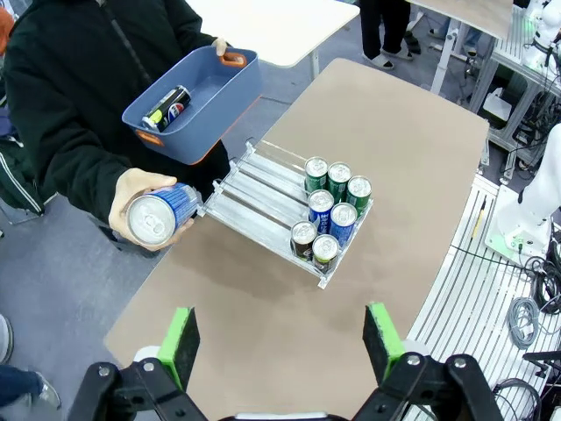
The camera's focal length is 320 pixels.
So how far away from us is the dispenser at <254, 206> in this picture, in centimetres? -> 79.8 cm
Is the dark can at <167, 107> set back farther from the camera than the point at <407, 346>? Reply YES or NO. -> YES
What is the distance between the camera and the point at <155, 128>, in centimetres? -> 59.9 cm
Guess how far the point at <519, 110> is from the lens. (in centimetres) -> 144.1 cm
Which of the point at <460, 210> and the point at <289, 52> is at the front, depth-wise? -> the point at <460, 210>
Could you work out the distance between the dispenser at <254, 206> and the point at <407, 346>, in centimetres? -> 69.8 cm
